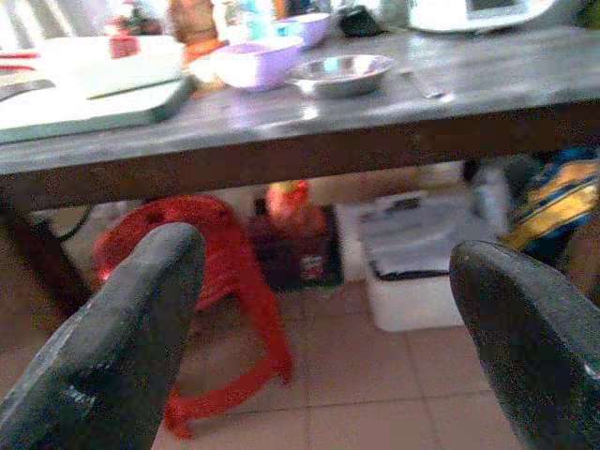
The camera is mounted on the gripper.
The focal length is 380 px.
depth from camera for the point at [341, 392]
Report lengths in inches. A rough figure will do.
36 inches
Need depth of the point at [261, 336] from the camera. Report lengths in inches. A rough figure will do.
34 inches
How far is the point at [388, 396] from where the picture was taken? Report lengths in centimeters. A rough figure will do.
89 centimeters
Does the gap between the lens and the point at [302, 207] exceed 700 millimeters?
yes
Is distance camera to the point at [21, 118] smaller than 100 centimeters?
yes
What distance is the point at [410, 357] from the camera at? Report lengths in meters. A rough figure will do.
0.97 meters
